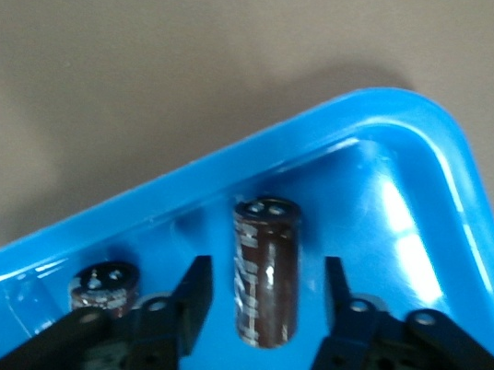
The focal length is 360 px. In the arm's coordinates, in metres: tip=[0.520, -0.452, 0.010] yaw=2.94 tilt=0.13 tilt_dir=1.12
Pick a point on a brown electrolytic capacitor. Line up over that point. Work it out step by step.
Brown electrolytic capacitor: pixel (266, 273)
Spot straight below the gripper: (267, 287)
Offset right in the picture ≈ 0.002 m
Offset up in the picture ≈ 0.013 m
Picture right, in the arm's axes = (cos(yaw), sin(yaw)) = (cos(2.94), sin(2.94)) = (-0.980, 0.200)
Picture up, in the arm's axes = (-sin(yaw), cos(yaw)) = (-0.200, -0.980)
Move = offset right * picture right + offset up * picture up = 0.002 * (-0.980, 0.200) + 0.013 * (-0.200, -0.980) = (-0.005, -0.012) m
Target = tip + move = (0.520, -0.452) + (-0.005, -0.012) = (0.515, -0.464) m
Distance to move = sqrt((-0.005)^2 + (-0.012)^2) = 0.013 m
Lined up to begin with (within 0.02 m)? 0.013 < 0.02, so yes
